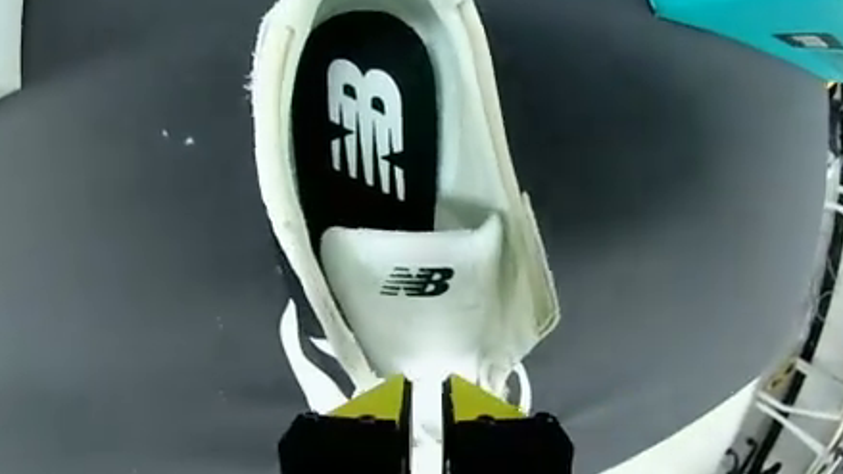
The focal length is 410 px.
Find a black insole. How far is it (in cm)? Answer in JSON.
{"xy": [363, 110], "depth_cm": 15.6}
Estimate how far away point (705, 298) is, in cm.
30.1
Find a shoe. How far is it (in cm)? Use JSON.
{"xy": [398, 210], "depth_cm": 17.4}
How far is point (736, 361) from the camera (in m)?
0.355
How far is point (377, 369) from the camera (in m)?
0.127
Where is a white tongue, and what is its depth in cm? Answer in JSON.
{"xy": [415, 296], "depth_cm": 12.0}
